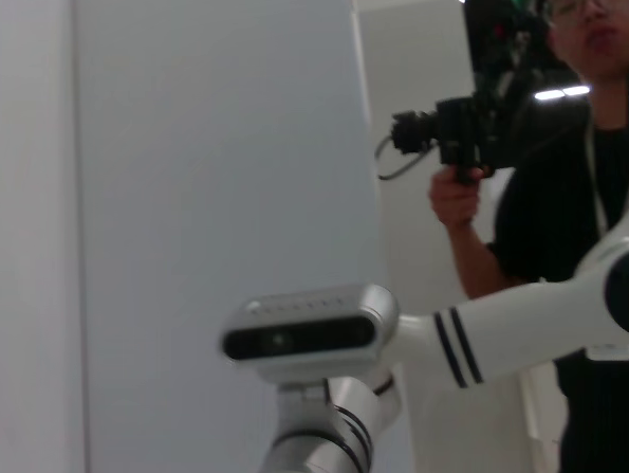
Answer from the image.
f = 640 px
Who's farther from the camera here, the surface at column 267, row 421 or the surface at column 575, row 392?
surface at column 575, row 392
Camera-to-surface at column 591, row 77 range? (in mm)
1032
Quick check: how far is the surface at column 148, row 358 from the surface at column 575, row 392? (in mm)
640
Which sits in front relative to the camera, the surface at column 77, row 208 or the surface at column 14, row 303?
surface at column 14, row 303
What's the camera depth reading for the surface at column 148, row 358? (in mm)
784
